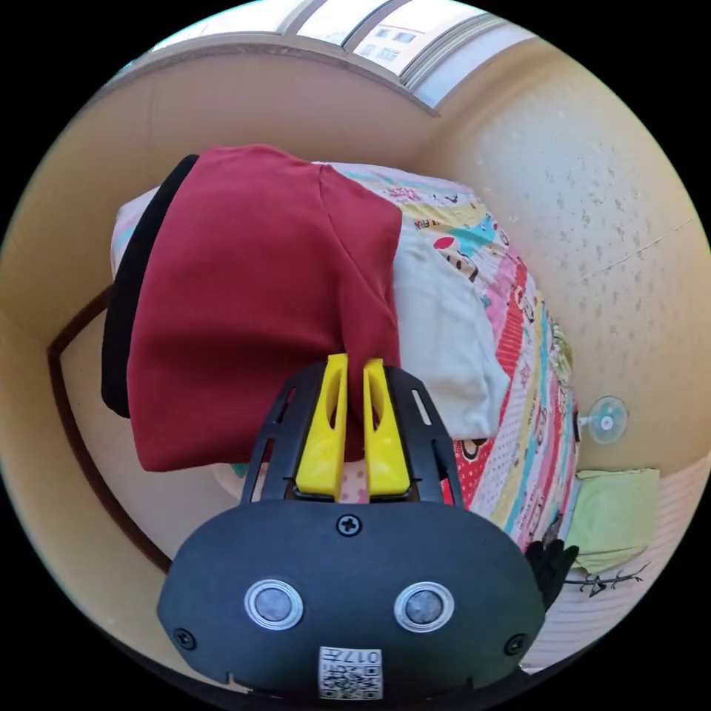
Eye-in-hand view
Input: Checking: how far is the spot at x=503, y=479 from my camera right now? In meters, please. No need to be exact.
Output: 0.37
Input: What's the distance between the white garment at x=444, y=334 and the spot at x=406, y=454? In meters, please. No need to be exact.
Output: 0.24
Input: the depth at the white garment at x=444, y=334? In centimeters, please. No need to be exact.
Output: 28
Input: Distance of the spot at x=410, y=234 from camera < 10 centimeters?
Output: No
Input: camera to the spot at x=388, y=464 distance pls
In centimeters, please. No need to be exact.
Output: 7
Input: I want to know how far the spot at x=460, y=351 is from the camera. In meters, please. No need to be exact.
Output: 0.29
